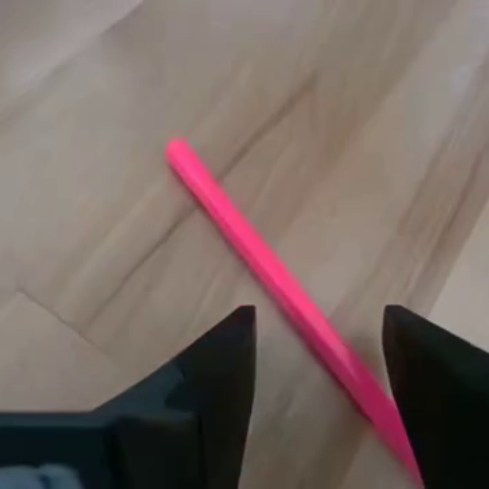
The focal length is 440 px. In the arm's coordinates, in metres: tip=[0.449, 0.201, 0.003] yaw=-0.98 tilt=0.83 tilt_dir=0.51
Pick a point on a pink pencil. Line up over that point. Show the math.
Pink pencil: at (336, 353)
Going straight down, the gripper lands at: (314, 330)
Gap right in the picture ~ 0.006 m
Gap up in the picture ~ -0.006 m
Picture right, in the arm's axes = (cos(yaw), sin(yaw)) = (cos(-0.98), sin(-0.98)) = (0.557, -0.830)
Picture up, in the arm's axes = (-sin(yaw), cos(yaw)) = (0.830, 0.557)
Move = gap right * picture right + gap up * picture up = 0.006 * (0.557, -0.830) + (-0.006) * (0.830, 0.557) = (-0.002, -0.008) m
Goal = tip + move = (0.449, 0.201) + (-0.002, -0.008) = (0.447, 0.193) m
Length of the move = sqrt((-0.002)**2 + (-0.008)**2) = 0.008 m
Already lined up (within 0.02 m)? 0.008 < 0.02, so yes
